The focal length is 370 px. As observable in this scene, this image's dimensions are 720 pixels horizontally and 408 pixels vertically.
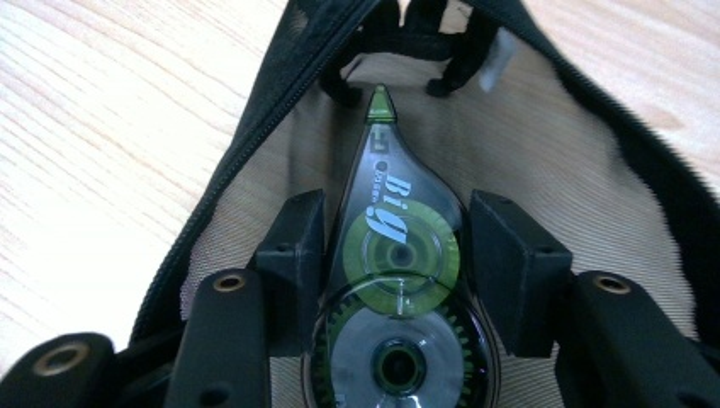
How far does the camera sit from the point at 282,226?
82 millimetres

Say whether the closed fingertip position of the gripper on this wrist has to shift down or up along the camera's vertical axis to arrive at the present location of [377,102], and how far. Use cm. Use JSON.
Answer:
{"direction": "up", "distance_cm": 3.6}

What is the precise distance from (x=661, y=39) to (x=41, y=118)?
11.34 inches

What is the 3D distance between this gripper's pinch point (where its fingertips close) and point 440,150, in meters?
0.06

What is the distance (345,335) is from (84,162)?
14.4cm

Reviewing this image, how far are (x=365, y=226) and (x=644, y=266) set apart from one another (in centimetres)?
12.6

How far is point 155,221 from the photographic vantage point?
5.81 inches

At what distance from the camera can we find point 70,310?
13.7 centimetres

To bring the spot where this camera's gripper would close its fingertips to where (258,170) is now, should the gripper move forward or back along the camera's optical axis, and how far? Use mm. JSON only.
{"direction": "forward", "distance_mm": 42}

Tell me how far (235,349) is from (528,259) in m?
0.05

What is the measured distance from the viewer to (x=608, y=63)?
6.76 inches

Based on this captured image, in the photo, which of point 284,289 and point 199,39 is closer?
point 284,289

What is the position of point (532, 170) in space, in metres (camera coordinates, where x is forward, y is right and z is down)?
(0.155, 0.073, -0.014)

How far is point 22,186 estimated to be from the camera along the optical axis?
0.15m

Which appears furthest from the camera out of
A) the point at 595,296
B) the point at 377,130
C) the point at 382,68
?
the point at 382,68

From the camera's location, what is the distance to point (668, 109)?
164 millimetres

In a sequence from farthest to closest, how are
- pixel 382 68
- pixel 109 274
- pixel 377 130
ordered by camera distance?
pixel 382 68, pixel 109 274, pixel 377 130

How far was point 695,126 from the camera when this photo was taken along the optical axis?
162 mm

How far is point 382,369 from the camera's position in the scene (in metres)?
0.08

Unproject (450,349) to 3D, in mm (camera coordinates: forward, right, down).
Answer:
(78, 19, 31)

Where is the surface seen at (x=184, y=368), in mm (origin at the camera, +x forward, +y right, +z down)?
(49, -23, 22)

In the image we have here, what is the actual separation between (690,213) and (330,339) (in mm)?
152

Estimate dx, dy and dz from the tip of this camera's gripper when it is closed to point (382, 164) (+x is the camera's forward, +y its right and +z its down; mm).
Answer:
(-19, -3, -17)

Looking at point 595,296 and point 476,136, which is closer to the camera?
point 595,296

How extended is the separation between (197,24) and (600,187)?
0.646 feet

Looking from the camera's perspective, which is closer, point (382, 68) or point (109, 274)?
point (109, 274)

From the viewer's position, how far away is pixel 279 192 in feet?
0.50
